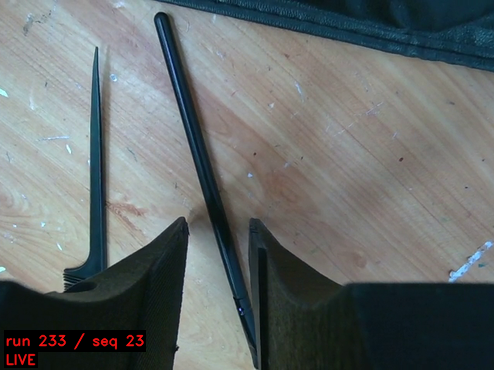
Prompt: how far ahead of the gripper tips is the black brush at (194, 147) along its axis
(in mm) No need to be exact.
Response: The approach-axis offset between the TCP and the black brush at (194, 147) is 19 millimeters.

